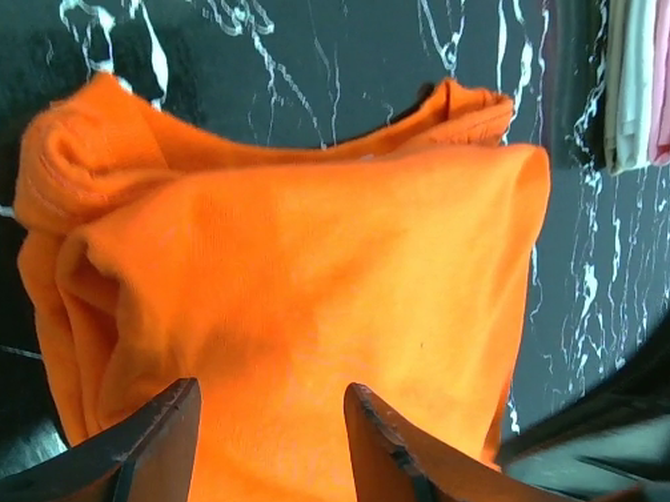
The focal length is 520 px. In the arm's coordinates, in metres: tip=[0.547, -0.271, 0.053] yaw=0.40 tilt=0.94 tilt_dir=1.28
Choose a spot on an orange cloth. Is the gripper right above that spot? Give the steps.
Orange cloth: at (280, 276)
Spot straight below the gripper: (247, 382)
Offset right in the image ≈ 0.012 m
Offset up in the image ≈ 0.031 m
Image right, in the arm's axes = (cos(yaw), sin(yaw)) = (cos(0.40), sin(0.40)) = (0.921, 0.389)
Image up, in the arm's axes = (-sin(yaw), cos(yaw)) = (-0.389, 0.921)
Move = offset right × image right + offset up × image up = 0.012 × (0.921, 0.389) + 0.031 × (-0.389, 0.921) = (-0.001, 0.033) m
Goal = tip + move = (0.547, -0.271) + (-0.001, 0.033) = (0.546, -0.238) m
Length of the move = √((-0.001)² + 0.033²) = 0.033 m
Lined up (within 0.02 m)? 0.033 ≥ 0.02, so no
